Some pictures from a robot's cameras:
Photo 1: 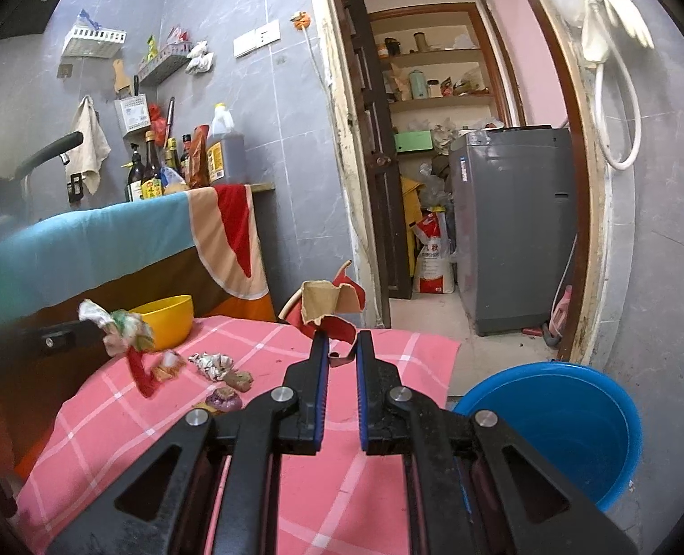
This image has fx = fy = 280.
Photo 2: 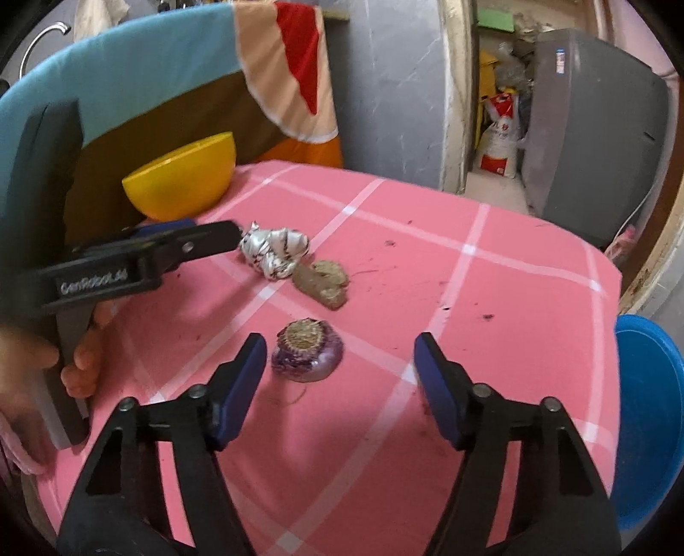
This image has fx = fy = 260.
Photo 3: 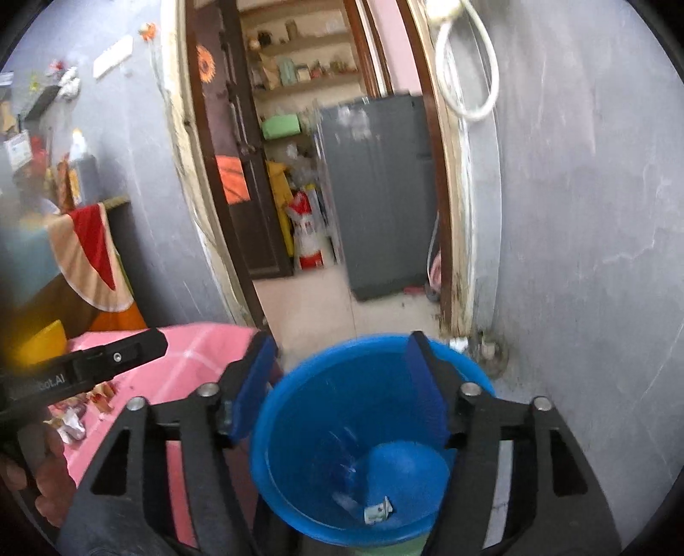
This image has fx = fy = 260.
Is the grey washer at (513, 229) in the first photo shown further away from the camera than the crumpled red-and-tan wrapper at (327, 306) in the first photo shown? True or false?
True.
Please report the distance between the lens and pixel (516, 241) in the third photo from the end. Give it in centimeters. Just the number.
91.6
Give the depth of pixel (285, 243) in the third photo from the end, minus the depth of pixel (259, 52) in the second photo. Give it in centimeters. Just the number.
53.8
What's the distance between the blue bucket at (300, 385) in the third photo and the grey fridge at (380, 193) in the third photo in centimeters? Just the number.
84.0
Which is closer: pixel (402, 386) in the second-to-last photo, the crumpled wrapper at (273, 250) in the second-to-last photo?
pixel (402, 386) in the second-to-last photo
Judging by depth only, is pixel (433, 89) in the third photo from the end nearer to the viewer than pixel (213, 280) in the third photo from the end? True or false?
False.
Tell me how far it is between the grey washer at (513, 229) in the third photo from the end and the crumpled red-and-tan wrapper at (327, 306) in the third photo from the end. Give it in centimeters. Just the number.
103.8
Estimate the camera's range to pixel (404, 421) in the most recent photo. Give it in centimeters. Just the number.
39.3
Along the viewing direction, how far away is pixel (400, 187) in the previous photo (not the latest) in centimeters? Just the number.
24.2
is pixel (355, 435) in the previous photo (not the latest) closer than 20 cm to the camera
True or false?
True.
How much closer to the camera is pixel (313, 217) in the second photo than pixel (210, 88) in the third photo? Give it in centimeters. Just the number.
88.4
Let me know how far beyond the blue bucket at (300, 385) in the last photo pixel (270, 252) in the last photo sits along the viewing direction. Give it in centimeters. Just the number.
121.8
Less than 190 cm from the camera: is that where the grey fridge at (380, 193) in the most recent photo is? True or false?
True.
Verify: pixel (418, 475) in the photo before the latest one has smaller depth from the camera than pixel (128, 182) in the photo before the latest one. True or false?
True.
